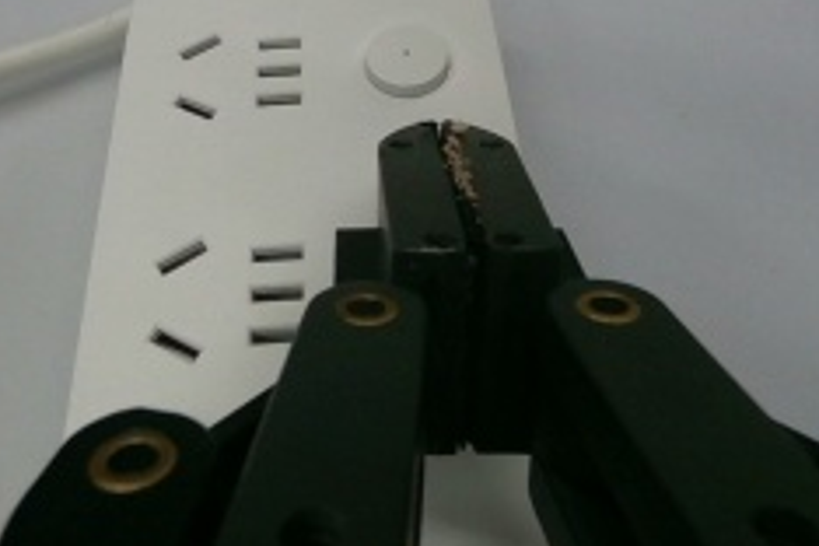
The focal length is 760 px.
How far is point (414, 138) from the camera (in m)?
0.098
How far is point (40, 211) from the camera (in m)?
0.149
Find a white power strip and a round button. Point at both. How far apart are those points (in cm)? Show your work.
White power strip: pixel (313, 33), depth ≈ 13.0 cm
Round button: pixel (411, 61), depth ≈ 12.3 cm
Offset in the image plane ≈ 1.7 cm
Depth offset = 13.0 - 12.3 = 0.7 cm
Distance = √(offset in the image plane² + depth offset²) = √(1.7² + 0.7²) = 1.8 cm
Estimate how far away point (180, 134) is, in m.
0.119
